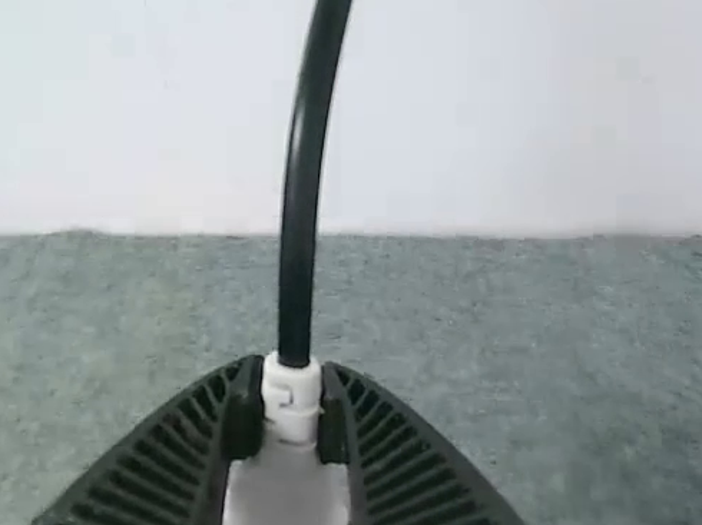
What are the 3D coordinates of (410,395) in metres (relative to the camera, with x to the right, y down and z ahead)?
(0.037, 0.083, 0.405)

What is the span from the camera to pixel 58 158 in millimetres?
490

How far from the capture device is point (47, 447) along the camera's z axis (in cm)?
40.8

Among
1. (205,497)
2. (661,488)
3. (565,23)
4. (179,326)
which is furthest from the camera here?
(179,326)

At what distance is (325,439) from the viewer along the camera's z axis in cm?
12.6

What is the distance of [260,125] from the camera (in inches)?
17.64

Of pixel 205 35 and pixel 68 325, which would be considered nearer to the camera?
pixel 205 35

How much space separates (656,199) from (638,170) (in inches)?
1.23

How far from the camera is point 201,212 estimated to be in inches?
20.40

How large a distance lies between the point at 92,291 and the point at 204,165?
0.432 feet

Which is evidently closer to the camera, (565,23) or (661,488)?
(661,488)

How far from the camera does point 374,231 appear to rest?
20.58 inches

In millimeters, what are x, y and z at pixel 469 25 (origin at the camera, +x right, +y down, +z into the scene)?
(72, -146, 400)

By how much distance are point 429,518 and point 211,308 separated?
15.54 inches

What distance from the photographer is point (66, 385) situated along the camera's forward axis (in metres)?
0.438

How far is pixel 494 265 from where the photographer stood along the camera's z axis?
469mm

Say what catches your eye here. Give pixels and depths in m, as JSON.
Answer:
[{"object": "two-prong plug", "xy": [282, 499], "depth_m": 0.134}]

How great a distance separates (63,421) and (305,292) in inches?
14.12
